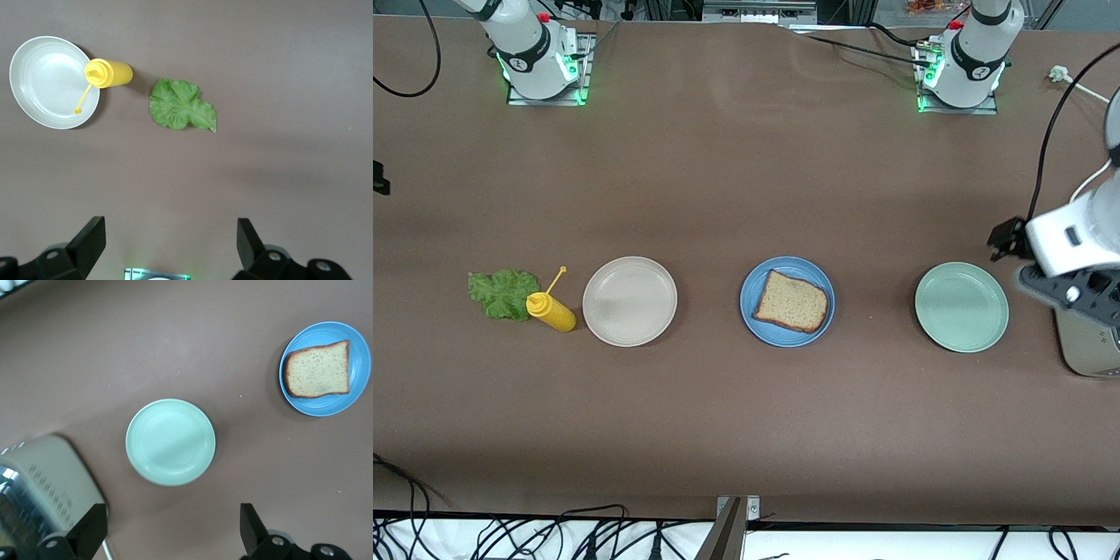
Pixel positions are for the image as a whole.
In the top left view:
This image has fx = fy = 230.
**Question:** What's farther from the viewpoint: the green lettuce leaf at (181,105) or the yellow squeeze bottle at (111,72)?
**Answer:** green lettuce leaf

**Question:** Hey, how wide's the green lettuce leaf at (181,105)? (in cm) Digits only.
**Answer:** 14.4

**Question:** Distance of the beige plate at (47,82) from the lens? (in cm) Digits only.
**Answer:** 51.0

